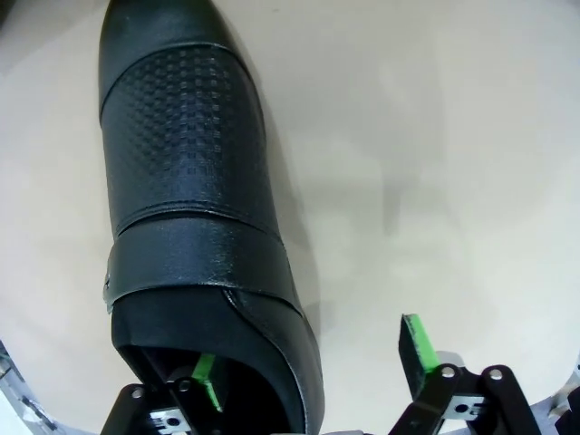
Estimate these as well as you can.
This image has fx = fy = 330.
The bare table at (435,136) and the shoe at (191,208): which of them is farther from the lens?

the bare table

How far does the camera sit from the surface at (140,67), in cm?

11.8cm

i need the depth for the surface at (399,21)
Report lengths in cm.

14.4cm

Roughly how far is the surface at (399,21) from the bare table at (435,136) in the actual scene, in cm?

6.6cm

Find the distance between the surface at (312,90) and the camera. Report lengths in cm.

16.0cm

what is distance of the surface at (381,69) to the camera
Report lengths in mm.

153mm

